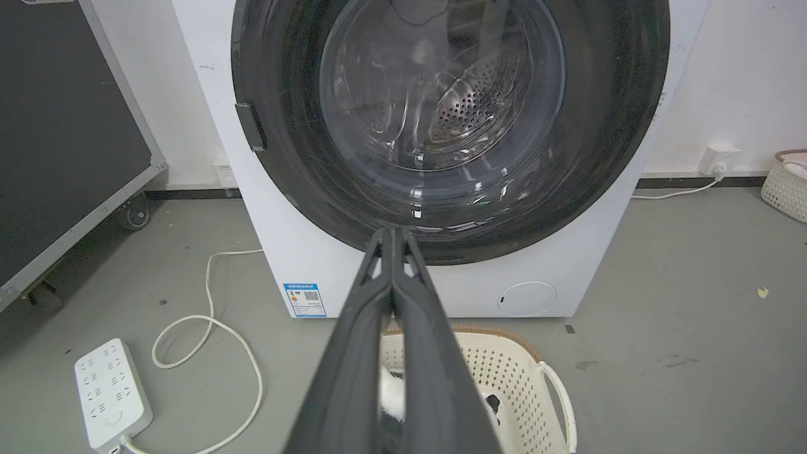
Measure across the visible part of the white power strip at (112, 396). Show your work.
Actual size ≈ 11.1 cm
Edges: (82, 408), (141, 386)
Size in pixels = √((141 - 82)² + (408 - 386)²) = 63 px
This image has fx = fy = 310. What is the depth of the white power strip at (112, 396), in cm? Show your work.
Distance = focal length · actual size / size in pixels = 310 · 11.1 / 63 = 54.6 cm
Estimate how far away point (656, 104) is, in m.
0.331
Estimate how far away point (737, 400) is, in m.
0.514
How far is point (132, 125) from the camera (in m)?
0.957
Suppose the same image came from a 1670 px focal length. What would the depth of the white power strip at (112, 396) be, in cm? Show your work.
Distance = focal length · actual size / size in pixels = 1670 · 11.1 / 63 = 294.2 cm
